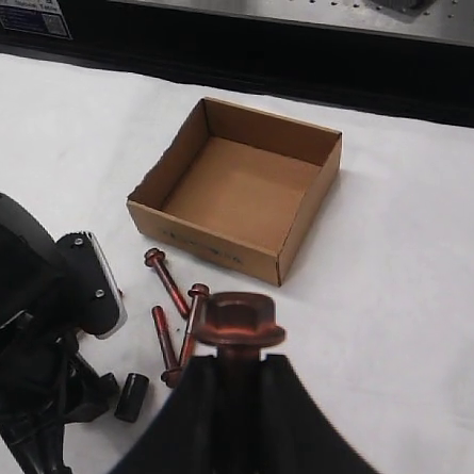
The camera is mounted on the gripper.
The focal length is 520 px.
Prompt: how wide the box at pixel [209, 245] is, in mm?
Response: 156 millimetres

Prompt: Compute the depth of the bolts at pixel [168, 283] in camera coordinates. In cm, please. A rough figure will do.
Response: About 45 centimetres.

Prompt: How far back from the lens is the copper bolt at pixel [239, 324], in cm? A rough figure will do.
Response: Around 11 centimetres.

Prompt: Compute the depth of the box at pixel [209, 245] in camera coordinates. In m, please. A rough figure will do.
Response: Around 0.45 metres.

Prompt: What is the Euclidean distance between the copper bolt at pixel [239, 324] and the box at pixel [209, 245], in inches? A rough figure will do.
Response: ~14 inches

